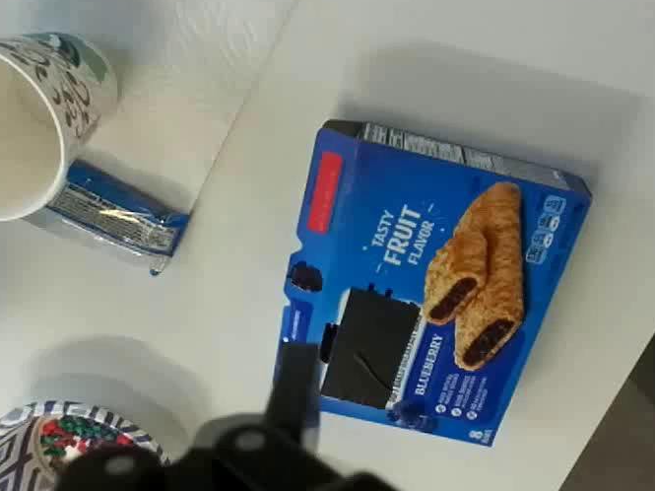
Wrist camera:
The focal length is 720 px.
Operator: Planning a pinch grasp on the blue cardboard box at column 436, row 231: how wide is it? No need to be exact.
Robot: approximately 17 cm
